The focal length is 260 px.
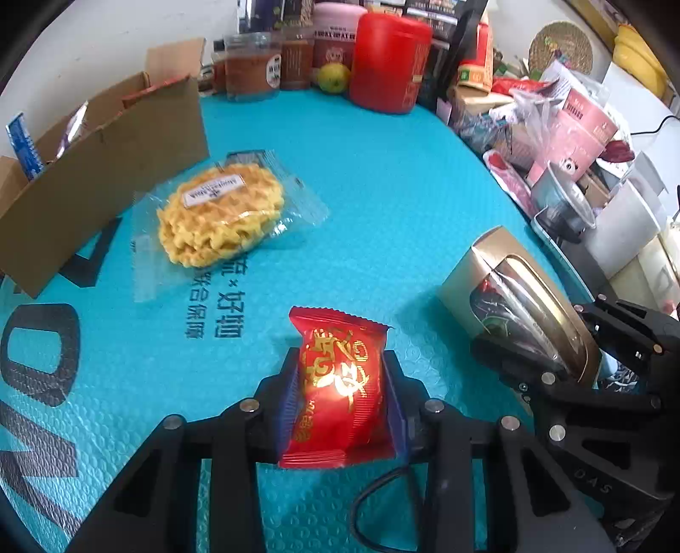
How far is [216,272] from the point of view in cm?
14.9

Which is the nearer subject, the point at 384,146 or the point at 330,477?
the point at 330,477

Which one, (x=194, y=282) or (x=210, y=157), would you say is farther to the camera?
(x=210, y=157)

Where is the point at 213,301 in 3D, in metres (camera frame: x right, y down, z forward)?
(-0.072, 0.008, 0.139)

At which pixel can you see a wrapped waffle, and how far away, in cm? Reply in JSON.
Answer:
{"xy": [221, 226], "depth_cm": 13.5}

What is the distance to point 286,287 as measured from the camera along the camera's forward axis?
0.150 metres

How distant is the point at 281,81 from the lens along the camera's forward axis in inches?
12.04

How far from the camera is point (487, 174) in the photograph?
24.4cm

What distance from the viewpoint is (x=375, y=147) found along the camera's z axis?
243mm

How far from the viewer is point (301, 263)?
0.523 feet

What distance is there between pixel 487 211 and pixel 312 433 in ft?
0.755

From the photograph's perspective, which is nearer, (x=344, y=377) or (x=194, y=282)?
(x=344, y=377)

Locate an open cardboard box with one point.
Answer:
(98, 170)

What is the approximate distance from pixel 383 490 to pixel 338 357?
2.96 inches

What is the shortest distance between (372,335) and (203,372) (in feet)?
0.293

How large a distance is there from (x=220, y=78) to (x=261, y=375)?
443mm

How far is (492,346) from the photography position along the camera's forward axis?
11.0 cm

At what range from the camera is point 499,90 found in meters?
0.274

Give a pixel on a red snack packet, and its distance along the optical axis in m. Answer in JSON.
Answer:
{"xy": [340, 383], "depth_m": 0.095}

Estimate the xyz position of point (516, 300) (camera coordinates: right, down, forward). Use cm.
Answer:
(8.1, 0.6, 9.9)
